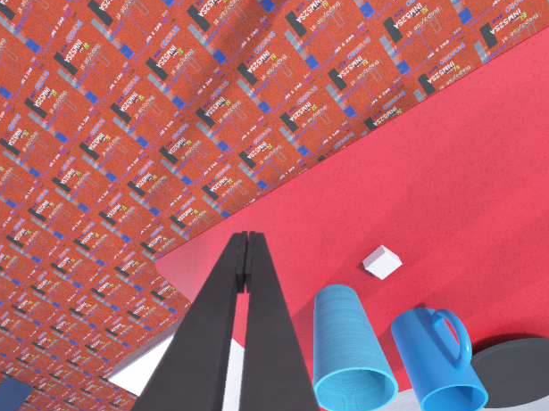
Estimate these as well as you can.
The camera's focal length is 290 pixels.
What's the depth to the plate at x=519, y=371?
Roughly 40.9 cm.
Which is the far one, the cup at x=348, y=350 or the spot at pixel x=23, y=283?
The spot at pixel x=23, y=283.
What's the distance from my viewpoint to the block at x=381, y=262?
Roughly 30.4 cm.
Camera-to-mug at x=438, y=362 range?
Roughly 29.9 cm.
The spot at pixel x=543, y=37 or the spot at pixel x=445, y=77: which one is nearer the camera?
The spot at pixel x=543, y=37.
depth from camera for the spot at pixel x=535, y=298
Roughly 34.5 cm.
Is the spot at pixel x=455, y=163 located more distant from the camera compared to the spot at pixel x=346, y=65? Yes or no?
No.
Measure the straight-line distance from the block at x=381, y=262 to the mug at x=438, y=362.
Roughly 11.7 cm.
